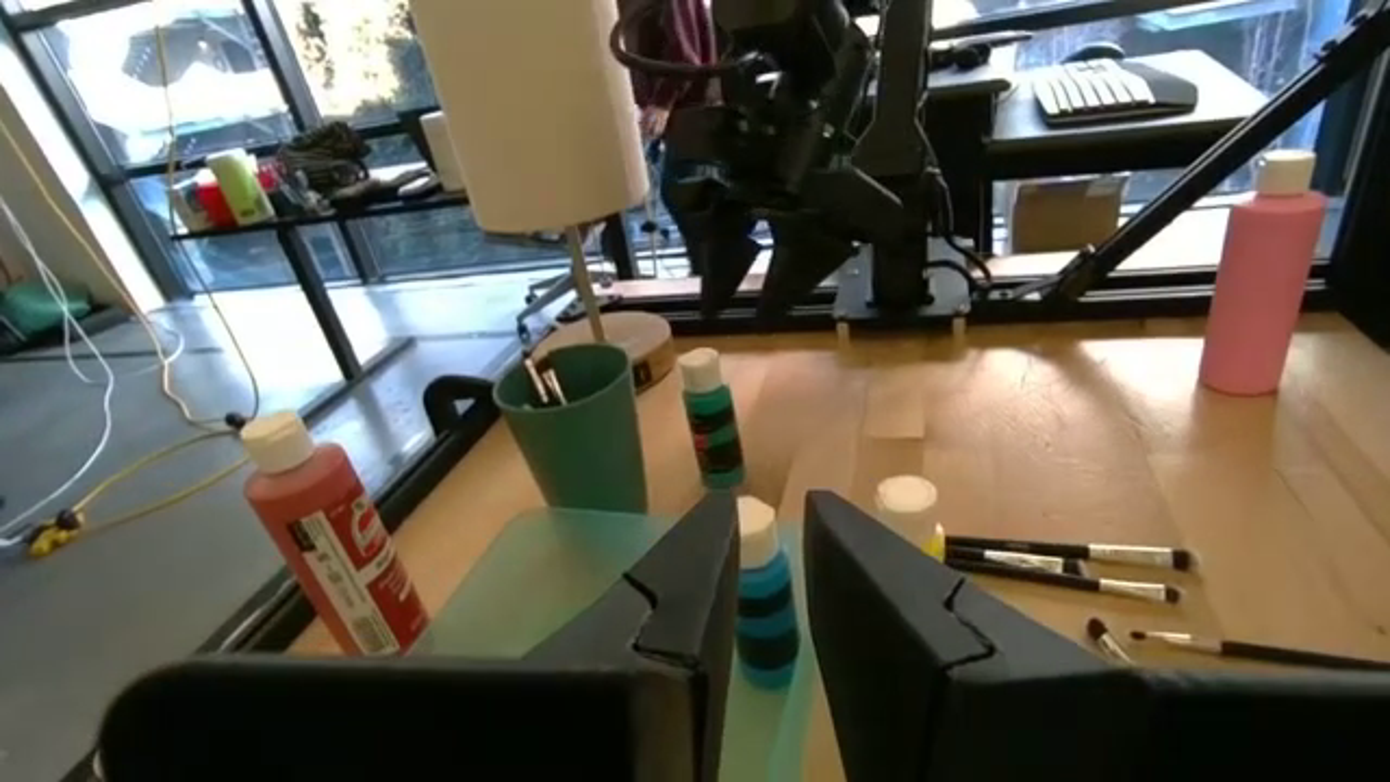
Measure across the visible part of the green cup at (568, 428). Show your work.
Real size ≈ 10.6 cm
Edges: (559, 349), (578, 507)
Apparent size = sqrt((578 - 559)^2 + (507 - 349)^2) = 159 px
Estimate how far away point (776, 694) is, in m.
0.353
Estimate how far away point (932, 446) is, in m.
0.509
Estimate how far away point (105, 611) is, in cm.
189.2
